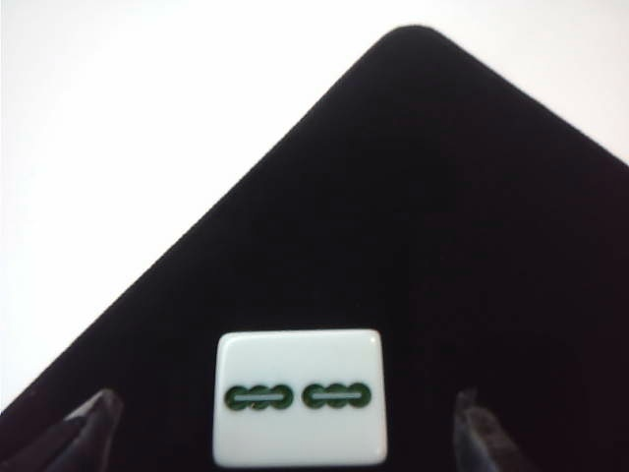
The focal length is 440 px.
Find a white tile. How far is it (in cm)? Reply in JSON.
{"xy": [298, 435], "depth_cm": 11.1}
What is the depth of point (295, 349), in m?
0.12
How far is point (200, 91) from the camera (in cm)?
16.8
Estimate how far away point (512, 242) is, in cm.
14.6
